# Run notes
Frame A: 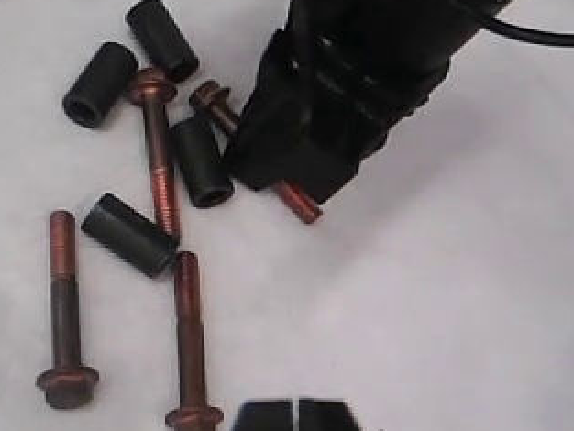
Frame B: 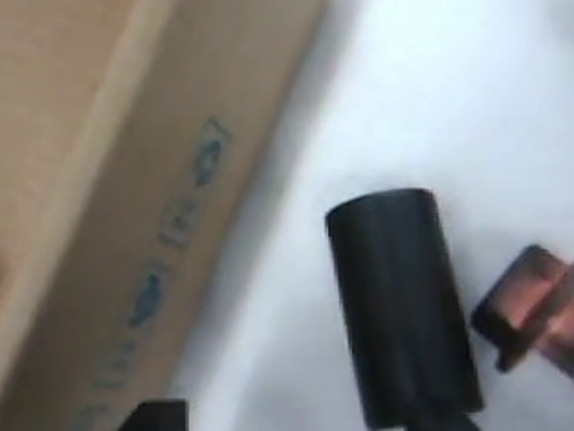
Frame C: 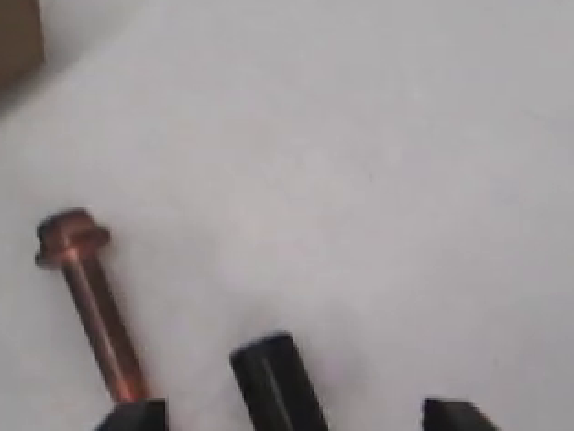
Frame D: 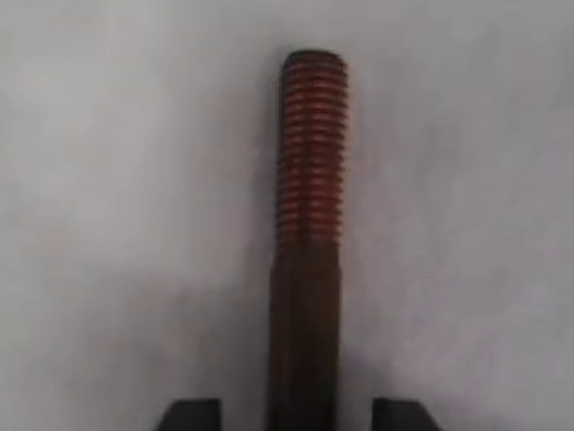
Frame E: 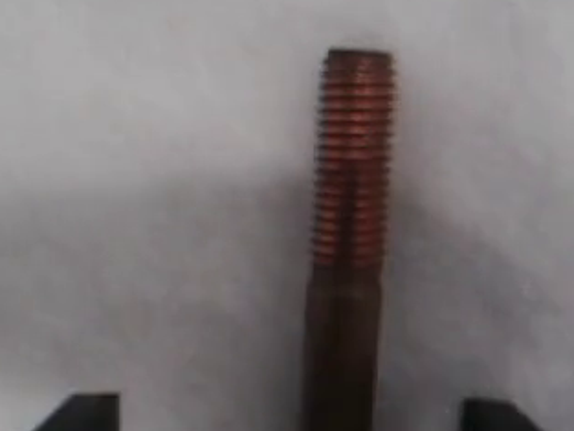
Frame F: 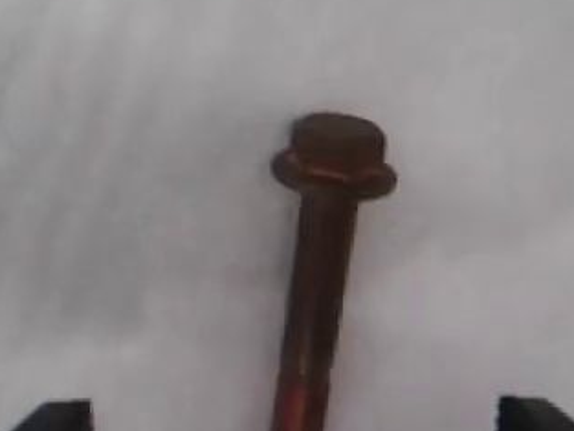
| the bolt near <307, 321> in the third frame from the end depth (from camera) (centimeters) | 11 |
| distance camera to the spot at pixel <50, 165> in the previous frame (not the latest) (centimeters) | 12 |
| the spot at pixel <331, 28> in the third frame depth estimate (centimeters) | 27 |
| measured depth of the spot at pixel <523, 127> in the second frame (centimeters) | 14 |
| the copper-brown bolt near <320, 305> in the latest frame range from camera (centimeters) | 15 |
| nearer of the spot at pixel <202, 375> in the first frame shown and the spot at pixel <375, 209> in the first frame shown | spot at pixel <202, 375> in the first frame shown |
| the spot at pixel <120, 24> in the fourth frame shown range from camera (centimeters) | 12 |
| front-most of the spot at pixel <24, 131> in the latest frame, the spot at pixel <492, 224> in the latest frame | spot at pixel <24, 131> in the latest frame |
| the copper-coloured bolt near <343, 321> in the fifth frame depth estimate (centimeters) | 11 |
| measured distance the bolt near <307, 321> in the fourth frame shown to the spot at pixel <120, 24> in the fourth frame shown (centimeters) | 5 |
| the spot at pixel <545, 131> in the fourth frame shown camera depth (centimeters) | 13 |
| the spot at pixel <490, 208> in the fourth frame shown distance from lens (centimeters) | 12 |
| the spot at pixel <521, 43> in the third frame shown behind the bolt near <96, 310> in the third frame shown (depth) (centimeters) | 6 |
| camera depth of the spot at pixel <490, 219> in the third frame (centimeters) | 26 |
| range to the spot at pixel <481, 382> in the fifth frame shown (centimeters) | 12 |
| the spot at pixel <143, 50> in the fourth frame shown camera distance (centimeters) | 12 |
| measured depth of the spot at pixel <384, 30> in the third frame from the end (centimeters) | 12 |
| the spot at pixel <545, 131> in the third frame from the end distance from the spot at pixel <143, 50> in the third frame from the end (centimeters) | 6 |
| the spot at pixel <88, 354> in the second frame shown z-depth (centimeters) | 11 |
